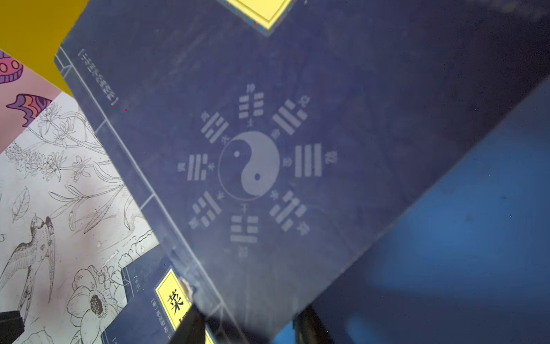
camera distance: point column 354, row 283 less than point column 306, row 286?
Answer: no
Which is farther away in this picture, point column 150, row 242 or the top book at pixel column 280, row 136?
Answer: point column 150, row 242
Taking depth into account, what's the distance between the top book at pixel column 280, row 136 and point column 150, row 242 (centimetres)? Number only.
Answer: 25.9
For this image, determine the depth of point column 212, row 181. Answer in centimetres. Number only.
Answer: 8.4
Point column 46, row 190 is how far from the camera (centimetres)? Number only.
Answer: 31.4
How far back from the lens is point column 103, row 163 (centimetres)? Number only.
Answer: 31.2
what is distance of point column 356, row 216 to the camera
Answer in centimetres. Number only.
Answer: 7.0
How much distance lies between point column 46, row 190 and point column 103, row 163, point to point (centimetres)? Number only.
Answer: 10.3
